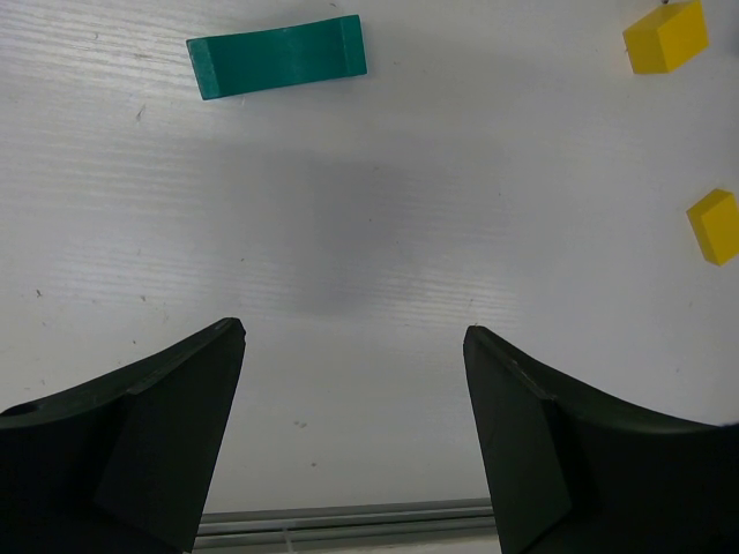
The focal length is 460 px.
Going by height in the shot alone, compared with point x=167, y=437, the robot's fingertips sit higher.
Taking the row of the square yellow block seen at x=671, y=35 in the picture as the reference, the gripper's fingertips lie below it.
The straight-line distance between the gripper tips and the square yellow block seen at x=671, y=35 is 9.1 in.
